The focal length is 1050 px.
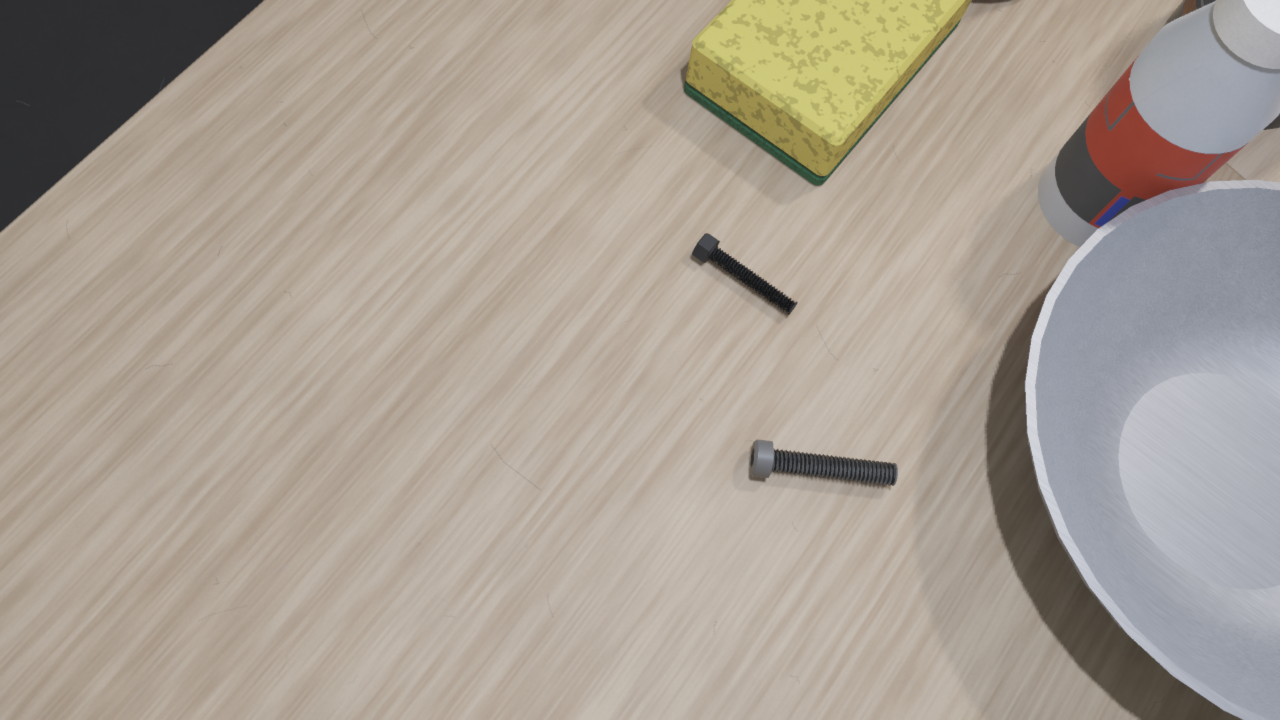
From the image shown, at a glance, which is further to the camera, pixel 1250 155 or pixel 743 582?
pixel 1250 155

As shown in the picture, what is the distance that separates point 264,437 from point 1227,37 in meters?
0.318

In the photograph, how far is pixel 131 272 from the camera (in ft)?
1.189

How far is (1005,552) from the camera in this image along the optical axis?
0.351m

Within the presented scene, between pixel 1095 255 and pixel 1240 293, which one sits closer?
pixel 1095 255

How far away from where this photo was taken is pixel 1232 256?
0.367 meters

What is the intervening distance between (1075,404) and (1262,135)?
15.5 centimetres

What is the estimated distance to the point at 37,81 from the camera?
1125mm

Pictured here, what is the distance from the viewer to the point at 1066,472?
34.6cm

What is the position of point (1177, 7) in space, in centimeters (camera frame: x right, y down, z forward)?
(22.0, -14.4, 43.0)

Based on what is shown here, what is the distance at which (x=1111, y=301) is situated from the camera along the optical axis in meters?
0.362

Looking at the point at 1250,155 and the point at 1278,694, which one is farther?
the point at 1250,155

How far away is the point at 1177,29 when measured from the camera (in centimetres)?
32.1

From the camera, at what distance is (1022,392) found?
37.2cm

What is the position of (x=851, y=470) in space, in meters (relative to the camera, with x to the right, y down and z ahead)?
(0.070, 0.036, 0.347)

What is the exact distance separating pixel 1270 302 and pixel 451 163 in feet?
0.977

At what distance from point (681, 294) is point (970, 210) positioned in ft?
0.382
